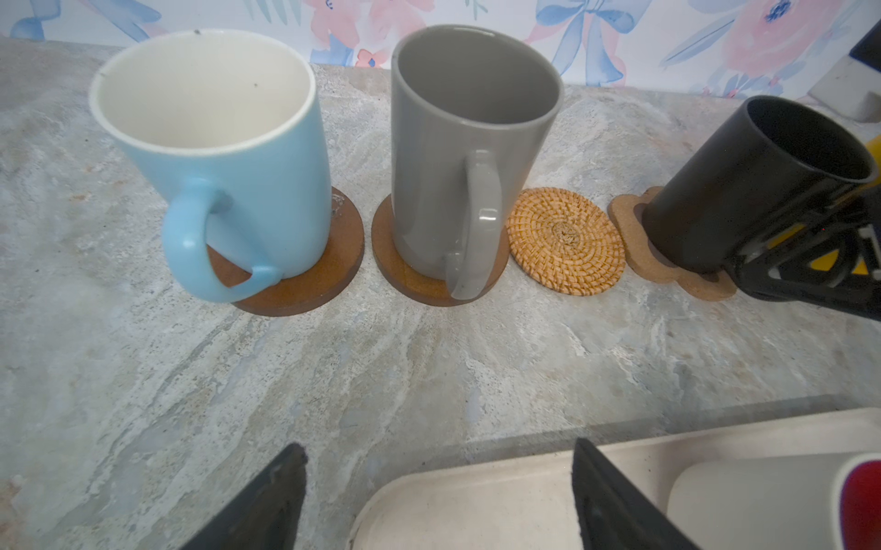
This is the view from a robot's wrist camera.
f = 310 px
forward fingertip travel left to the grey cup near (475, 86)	14.5 centimeters
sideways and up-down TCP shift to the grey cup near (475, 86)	Right 2.7 centimeters and up 10.2 centimeters
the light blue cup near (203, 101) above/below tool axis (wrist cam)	Up 9.4 centimeters
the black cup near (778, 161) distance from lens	18.9 centimeters
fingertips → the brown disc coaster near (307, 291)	14.5 centimeters
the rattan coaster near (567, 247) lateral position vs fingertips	Right 11.5 centimeters
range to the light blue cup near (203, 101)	15.9 centimeters
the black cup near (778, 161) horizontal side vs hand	Right
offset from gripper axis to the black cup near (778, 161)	Right 21.3 centimeters and up 6.5 centimeters
